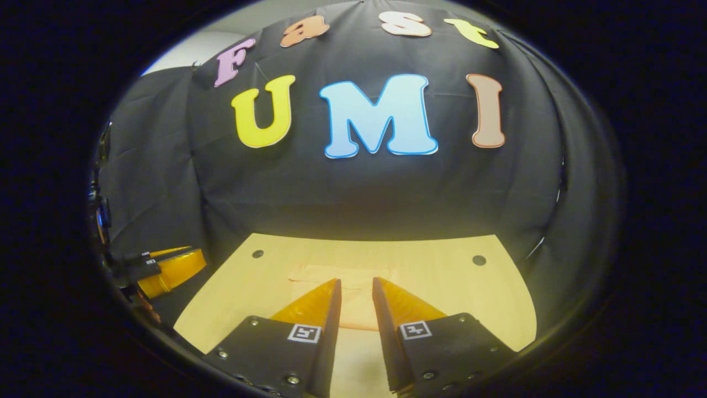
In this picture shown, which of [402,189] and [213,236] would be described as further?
[213,236]

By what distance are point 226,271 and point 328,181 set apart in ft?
1.95

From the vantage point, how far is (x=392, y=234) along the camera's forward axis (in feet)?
2.23

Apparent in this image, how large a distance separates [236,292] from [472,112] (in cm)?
105.7

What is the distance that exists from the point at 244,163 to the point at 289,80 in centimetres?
42.9

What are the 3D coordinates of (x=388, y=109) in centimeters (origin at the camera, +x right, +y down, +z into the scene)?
(10.7, -33.7, 48.1)

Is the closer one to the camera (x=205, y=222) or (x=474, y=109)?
(x=474, y=109)

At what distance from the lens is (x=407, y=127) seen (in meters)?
0.49

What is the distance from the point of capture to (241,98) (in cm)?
51.6

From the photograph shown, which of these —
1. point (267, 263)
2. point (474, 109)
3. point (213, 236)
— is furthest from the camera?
point (213, 236)

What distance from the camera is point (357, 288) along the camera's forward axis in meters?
0.48

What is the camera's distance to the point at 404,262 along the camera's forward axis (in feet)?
1.86

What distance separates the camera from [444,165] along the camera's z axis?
52.4 cm

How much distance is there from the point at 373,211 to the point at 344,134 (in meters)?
0.32

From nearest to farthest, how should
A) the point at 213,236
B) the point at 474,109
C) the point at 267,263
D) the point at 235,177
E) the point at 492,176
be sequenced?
the point at 474,109 < the point at 492,176 < the point at 267,263 < the point at 235,177 < the point at 213,236

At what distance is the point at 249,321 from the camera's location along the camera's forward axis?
62 millimetres

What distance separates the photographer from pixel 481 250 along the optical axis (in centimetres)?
53.1

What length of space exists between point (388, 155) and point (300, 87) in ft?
1.44

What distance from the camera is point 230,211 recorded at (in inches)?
29.16

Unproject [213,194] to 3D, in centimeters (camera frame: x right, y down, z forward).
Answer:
(-74.1, -5.2, 71.9)

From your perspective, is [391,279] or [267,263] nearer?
[391,279]

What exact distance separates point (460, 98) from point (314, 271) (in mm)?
838

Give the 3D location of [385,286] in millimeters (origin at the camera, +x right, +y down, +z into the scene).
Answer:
(26, 77, 131)
